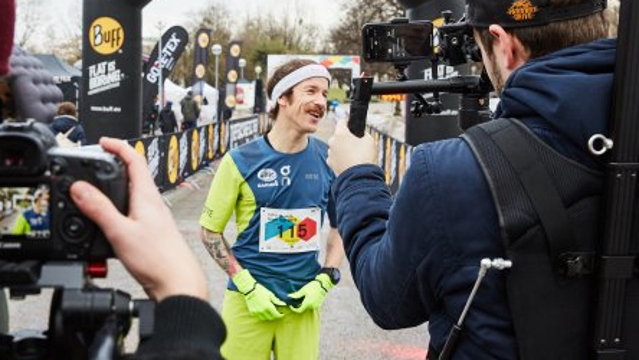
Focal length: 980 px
### Judge whether the white headband lies more than 1.2 m away from the camera. Yes or no?
Yes

### Please identify which of the blue winter jacket and the video camera on rig near <433, 51> is nearest the camera.
blue winter jacket

### How far away does the surface at <593, 205> sit from the point where this was shot in meters? Leave out the unit.
1.37

### Checking: how far is the surface at <500, 23> from my camera right now in meters? Leave out the unit.
1.49

